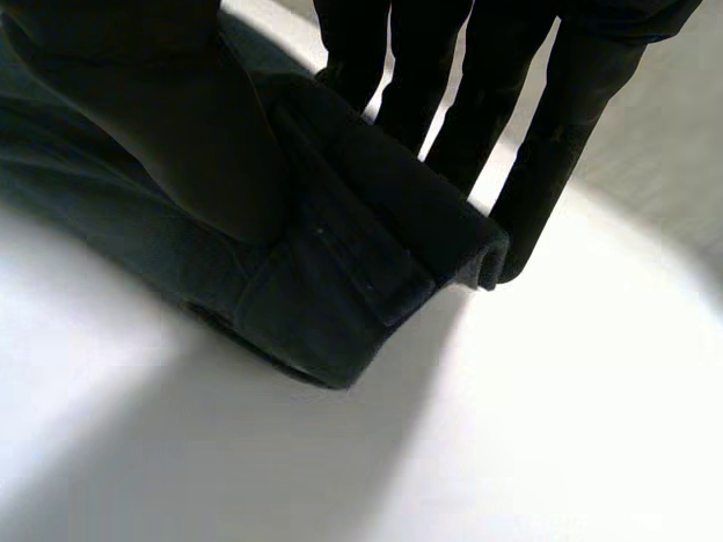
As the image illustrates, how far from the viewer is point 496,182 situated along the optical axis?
491 millimetres

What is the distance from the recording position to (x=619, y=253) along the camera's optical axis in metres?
0.490

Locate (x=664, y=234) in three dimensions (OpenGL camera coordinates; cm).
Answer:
(42.7, 5.2, -63.9)

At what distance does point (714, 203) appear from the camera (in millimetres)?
601

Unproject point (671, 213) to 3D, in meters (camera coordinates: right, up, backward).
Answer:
(0.428, 0.079, -0.625)

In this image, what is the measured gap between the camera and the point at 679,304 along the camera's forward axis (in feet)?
1.493

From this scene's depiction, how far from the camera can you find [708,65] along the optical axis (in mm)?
543

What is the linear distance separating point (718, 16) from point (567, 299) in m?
0.455

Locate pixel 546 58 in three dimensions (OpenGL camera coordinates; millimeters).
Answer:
(245, 282, -600)

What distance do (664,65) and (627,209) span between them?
18.7cm

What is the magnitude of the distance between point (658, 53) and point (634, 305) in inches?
14.41

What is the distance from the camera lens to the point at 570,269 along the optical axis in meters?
0.380

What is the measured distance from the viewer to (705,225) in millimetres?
616

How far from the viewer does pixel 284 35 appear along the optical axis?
556 millimetres

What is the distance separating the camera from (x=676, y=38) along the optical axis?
0.544 m

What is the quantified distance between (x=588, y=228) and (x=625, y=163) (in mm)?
187

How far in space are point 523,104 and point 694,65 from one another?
7.82 inches
